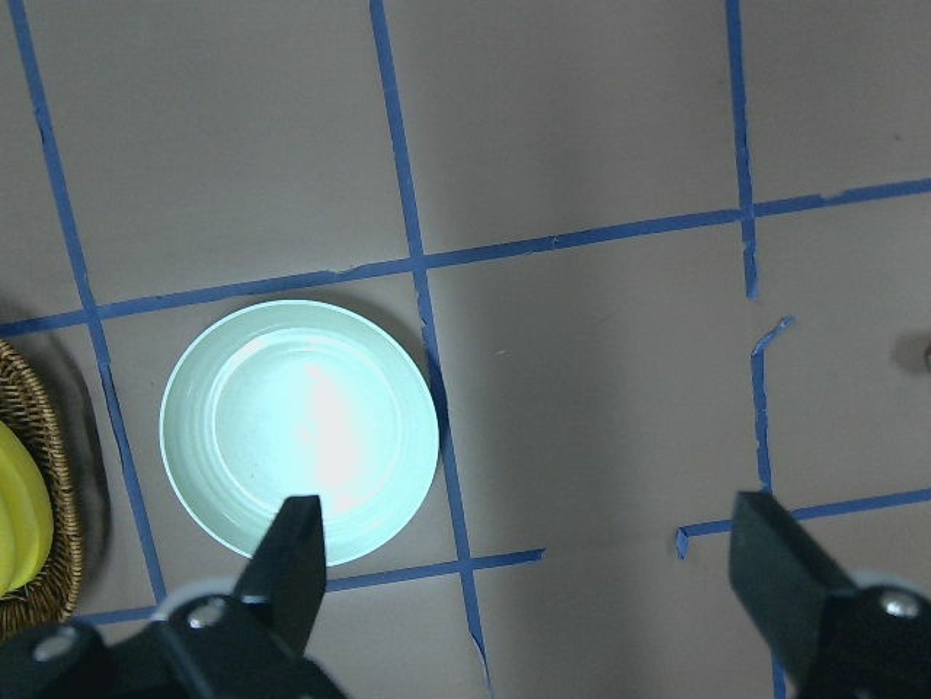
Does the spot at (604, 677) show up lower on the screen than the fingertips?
yes
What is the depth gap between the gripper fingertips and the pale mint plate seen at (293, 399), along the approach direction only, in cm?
32.8 cm
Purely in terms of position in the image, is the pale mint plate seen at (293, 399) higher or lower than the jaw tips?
higher
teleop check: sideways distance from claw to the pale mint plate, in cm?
15.3 cm left
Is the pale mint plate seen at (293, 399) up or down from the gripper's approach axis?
down
